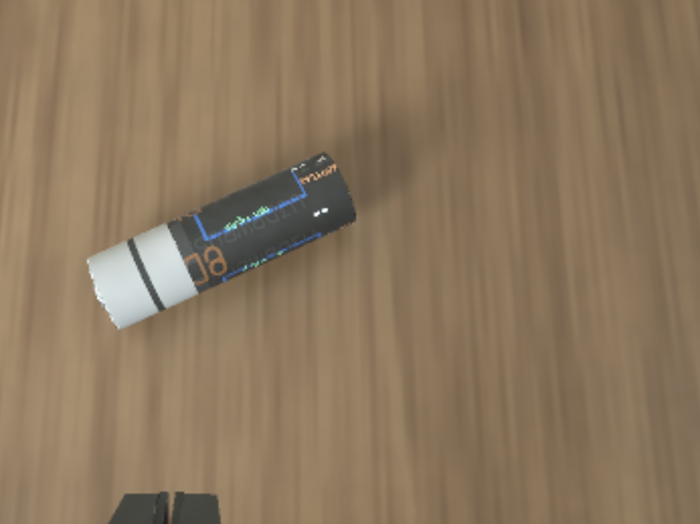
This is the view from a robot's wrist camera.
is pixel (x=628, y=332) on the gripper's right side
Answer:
yes
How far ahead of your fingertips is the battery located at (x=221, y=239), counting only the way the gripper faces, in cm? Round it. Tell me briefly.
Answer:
The approach depth from the fingertips to the battery located at (x=221, y=239) is about 11 cm.
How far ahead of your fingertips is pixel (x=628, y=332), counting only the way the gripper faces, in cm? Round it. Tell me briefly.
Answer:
The remaining forward travel before the fingers are even with pixel (x=628, y=332) is 11 cm.
